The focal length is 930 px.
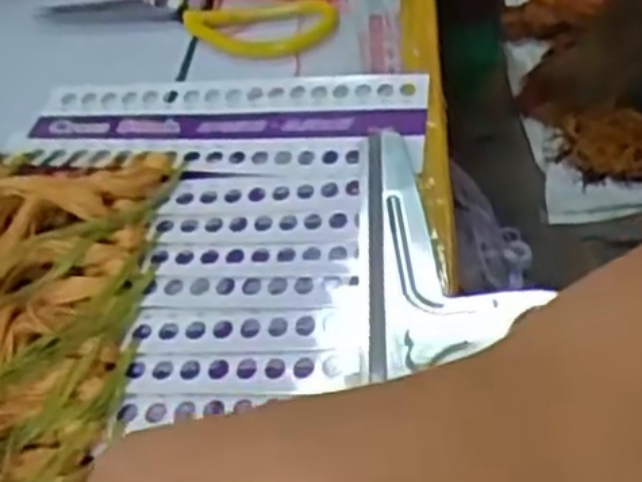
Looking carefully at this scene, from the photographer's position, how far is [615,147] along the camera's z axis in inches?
49.78

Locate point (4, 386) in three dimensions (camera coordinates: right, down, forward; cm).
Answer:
(-14.0, 6.5, 42.2)

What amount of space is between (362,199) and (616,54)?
0.916 meters

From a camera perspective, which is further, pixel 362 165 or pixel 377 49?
pixel 377 49

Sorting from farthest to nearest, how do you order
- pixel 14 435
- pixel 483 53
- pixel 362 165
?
pixel 483 53, pixel 362 165, pixel 14 435

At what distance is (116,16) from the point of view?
0.649m

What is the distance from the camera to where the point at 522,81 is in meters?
1.364

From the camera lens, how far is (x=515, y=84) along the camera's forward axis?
1.364m

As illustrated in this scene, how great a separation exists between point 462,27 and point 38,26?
64.9 centimetres

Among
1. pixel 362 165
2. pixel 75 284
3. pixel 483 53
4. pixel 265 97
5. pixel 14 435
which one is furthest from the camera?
pixel 483 53

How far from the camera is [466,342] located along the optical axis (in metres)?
0.435

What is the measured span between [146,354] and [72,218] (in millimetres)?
92

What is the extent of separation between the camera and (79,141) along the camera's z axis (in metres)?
0.559

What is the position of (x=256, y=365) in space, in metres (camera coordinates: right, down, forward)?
(-0.030, 0.058, 0.440)

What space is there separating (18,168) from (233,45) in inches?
6.48

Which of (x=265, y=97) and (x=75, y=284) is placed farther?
(x=265, y=97)

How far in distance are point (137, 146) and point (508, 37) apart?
1016mm

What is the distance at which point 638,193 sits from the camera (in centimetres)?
123.3

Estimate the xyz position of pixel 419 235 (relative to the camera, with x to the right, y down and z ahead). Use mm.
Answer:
(51, -3, 478)

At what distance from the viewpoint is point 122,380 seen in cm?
44.1

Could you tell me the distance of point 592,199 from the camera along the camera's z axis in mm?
1243

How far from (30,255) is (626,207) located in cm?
94.4

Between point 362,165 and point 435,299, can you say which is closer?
point 435,299
